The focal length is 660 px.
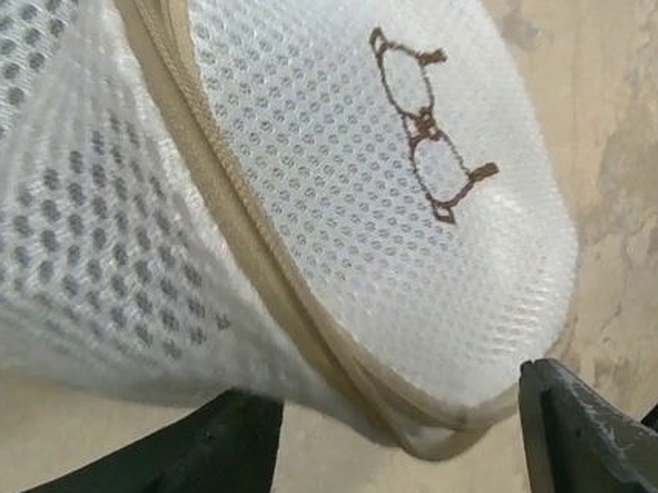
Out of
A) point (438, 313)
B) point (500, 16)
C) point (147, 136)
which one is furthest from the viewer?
point (500, 16)

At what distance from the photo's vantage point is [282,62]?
152mm

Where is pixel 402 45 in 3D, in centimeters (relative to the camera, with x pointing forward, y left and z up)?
(18.6, -2.1, 5.6)

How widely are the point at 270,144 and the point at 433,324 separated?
59 mm

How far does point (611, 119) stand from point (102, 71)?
1.166 ft

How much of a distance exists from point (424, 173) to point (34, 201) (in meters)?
0.10

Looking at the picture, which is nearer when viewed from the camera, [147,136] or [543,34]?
[147,136]

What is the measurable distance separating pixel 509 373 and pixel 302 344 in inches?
3.18

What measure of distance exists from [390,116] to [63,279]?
0.311 ft

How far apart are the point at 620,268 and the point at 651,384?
0.08 metres

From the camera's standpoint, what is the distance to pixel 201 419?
0.11m

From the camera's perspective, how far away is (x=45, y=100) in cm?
11.2

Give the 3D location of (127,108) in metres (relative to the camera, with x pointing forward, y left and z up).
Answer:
(0.108, 0.030, 0.021)

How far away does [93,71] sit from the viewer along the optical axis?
111 millimetres

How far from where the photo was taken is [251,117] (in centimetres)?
14.2

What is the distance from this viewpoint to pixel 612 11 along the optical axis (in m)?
0.40

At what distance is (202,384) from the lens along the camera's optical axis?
0.390 ft

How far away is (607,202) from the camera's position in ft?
1.26

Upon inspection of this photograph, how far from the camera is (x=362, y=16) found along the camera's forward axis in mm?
176

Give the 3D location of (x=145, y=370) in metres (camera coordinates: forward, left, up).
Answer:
(0.115, 0.029, -0.020)

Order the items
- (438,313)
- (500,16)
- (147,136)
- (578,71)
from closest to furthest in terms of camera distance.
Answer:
(147,136)
(438,313)
(500,16)
(578,71)

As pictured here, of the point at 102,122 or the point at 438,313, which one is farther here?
the point at 438,313

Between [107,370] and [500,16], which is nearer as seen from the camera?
[107,370]
